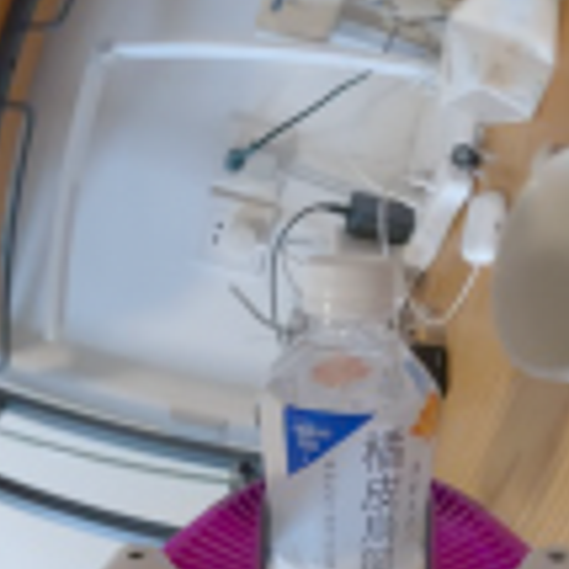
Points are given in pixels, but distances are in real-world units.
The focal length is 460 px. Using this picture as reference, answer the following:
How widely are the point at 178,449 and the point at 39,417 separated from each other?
202 mm

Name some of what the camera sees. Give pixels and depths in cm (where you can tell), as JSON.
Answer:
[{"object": "white tray", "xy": [119, 183], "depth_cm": 52.4}, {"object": "clear water bottle", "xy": [358, 449]}]

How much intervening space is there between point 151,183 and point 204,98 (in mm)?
116

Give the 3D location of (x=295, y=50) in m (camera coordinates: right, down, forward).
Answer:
(0.005, -0.233, 0.422)

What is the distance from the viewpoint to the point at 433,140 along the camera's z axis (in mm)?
457

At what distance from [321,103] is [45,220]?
1.210 ft

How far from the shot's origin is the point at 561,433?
0.723ft

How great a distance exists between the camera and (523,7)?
0.906 feet

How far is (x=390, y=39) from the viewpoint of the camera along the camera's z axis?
1.518 ft

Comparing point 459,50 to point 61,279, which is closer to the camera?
point 459,50

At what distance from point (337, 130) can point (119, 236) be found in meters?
0.29

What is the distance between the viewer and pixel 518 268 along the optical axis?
18.9 centimetres

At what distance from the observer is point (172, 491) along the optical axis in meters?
0.67

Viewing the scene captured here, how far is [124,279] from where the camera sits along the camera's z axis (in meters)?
0.55

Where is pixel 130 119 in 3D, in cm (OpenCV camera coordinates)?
(-18.7, -19.3, 50.5)

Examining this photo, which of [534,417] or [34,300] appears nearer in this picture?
[534,417]

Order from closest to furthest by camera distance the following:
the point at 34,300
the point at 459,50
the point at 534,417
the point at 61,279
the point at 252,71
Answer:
the point at 534,417 → the point at 459,50 → the point at 61,279 → the point at 252,71 → the point at 34,300

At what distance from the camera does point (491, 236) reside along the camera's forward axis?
32.7 cm
